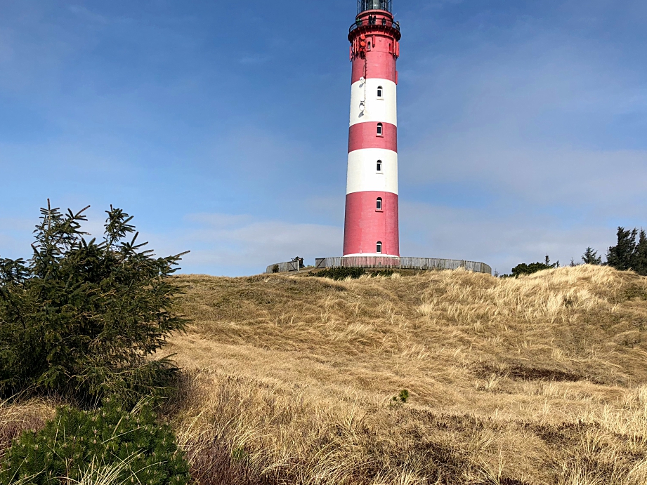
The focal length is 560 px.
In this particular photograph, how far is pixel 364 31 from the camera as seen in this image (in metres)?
36.4

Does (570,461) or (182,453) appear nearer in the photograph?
(182,453)

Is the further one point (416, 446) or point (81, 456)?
point (416, 446)

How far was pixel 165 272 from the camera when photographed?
796cm

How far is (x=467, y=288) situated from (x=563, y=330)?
15.2ft

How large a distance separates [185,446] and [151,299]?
8.39ft

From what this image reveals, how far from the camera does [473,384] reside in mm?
14989

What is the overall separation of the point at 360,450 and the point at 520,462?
2005 mm

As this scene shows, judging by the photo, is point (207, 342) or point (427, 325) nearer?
point (207, 342)

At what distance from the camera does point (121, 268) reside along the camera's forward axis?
7.89 metres

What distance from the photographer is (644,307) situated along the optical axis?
24108 millimetres

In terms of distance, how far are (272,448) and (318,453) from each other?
0.53m

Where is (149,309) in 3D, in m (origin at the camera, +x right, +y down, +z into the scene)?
(-2.36, 0.92, 7.45)

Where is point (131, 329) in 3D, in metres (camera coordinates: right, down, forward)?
(-2.56, 1.16, 7.31)

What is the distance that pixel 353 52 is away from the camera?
122ft

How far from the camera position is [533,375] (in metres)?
16.6

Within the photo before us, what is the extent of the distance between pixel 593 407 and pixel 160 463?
10.1 m

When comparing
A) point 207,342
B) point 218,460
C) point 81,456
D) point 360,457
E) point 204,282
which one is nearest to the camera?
point 81,456

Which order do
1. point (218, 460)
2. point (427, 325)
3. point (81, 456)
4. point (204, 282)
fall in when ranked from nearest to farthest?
1. point (81, 456)
2. point (218, 460)
3. point (427, 325)
4. point (204, 282)

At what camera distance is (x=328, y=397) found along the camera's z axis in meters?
10.0

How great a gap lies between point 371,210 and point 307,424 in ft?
90.6

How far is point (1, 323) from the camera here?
717 cm

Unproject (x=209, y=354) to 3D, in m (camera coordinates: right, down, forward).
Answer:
(-3.03, 2.97, 14.70)
